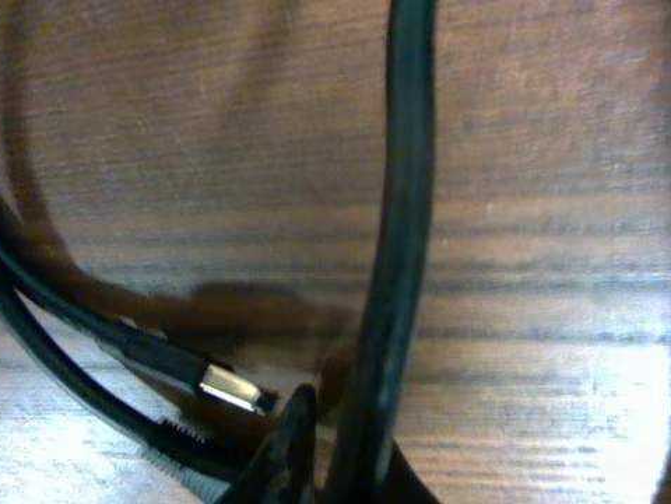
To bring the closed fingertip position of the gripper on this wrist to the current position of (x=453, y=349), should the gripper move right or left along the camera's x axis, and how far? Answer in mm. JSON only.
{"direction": "right", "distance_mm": 25}

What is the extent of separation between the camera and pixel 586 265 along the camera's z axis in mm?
84

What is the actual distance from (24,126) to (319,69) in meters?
0.070

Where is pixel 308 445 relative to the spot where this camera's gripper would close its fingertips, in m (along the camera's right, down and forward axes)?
(-0.004, -0.004, -0.024)

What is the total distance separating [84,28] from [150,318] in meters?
0.065

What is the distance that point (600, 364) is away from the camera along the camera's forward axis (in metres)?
0.087

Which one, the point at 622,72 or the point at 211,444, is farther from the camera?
the point at 211,444

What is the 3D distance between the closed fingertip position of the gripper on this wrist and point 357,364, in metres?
0.012

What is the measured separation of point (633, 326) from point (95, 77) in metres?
0.120

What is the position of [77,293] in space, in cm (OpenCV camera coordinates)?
(-6.2, 1.0, 10.8)

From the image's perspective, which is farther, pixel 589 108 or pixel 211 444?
pixel 211 444

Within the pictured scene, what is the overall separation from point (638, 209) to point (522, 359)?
1.37 inches

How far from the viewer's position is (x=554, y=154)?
3.22 inches

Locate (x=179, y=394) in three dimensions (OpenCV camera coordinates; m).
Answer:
(-0.037, 0.033, 0.106)

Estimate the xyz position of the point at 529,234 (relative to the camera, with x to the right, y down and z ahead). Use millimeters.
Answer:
(36, -3, 85)

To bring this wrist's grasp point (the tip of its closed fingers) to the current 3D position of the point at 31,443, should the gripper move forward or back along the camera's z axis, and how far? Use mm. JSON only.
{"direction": "forward", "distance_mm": 26}

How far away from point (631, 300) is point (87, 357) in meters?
0.120

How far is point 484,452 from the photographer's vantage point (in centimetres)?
9.5

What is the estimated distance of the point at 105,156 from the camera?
0.100 m

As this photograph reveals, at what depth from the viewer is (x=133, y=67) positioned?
0.311ft

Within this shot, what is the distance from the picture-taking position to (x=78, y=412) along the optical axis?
115 millimetres

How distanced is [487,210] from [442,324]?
24 millimetres

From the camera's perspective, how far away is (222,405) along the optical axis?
0.104 m

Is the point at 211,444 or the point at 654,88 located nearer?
the point at 654,88

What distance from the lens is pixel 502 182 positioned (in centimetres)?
8.5
